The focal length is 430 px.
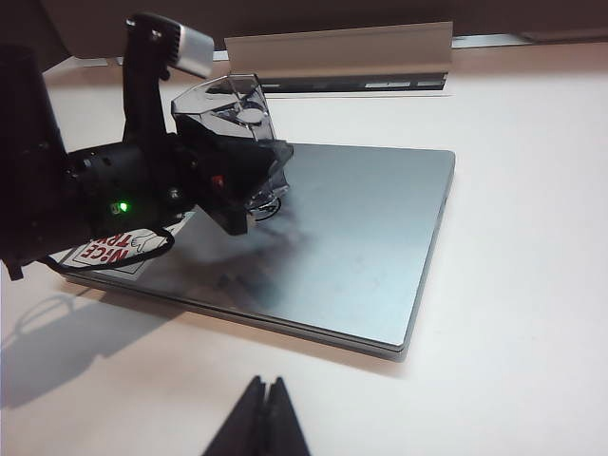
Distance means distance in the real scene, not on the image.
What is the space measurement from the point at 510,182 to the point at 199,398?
1.055 feet

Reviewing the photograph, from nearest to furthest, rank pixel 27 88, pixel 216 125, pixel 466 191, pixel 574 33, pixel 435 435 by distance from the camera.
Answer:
pixel 27 88 → pixel 435 435 → pixel 216 125 → pixel 466 191 → pixel 574 33

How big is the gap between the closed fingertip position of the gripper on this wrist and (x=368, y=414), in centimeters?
19.0

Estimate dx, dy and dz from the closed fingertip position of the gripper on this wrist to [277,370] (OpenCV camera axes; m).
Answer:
(-0.013, 0.062, 0.202)

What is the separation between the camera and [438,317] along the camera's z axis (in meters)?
0.306

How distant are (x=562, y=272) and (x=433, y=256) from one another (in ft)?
0.298

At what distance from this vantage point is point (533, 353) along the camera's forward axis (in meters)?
0.273

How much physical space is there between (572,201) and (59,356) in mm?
439

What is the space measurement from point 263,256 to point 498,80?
402 millimetres

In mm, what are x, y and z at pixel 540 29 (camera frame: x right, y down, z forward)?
(317, -270, 595)

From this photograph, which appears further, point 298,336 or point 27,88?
point 298,336

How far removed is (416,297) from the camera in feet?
0.995

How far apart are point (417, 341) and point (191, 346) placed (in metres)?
0.166

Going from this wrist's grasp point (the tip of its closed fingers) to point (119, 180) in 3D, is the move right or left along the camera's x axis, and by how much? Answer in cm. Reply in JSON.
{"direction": "left", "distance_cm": 10.6}

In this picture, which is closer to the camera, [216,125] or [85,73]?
[216,125]

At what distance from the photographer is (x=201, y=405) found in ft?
0.949

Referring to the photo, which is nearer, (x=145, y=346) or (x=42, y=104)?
(x=42, y=104)

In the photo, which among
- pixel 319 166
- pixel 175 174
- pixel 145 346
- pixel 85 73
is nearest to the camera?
pixel 175 174

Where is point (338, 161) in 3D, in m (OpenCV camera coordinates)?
(0.030, -0.066, 0.442)

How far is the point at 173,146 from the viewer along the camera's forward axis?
283 mm

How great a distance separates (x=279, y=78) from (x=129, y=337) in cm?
49.5

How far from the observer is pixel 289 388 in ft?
0.940

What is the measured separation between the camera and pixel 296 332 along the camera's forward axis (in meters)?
0.308

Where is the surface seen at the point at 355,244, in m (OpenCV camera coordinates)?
(0.037, 0.015, 0.348)

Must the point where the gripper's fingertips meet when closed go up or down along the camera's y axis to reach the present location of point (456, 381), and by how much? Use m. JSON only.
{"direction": "down", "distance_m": 0.059}

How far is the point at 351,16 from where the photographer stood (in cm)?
66.2

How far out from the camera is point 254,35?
70.9cm
